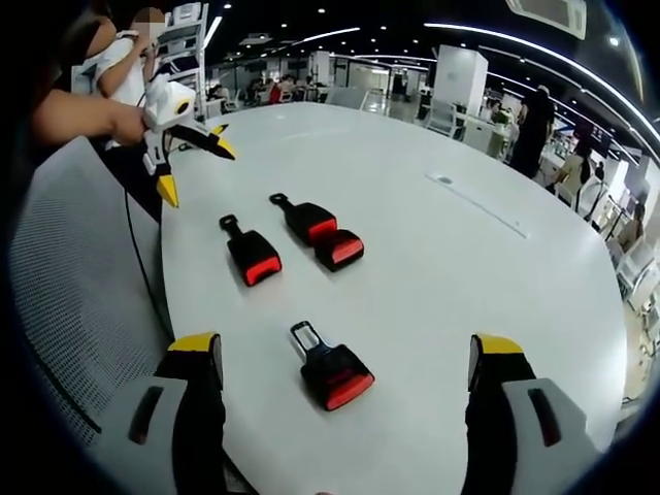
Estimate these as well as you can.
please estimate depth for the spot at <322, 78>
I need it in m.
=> 4.159m
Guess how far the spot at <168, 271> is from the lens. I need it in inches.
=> 9.5in
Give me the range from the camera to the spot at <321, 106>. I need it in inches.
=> 47.7in
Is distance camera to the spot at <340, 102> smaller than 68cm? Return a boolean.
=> false
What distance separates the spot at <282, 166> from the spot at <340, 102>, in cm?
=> 109.9cm
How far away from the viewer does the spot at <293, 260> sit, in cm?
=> 28.0cm
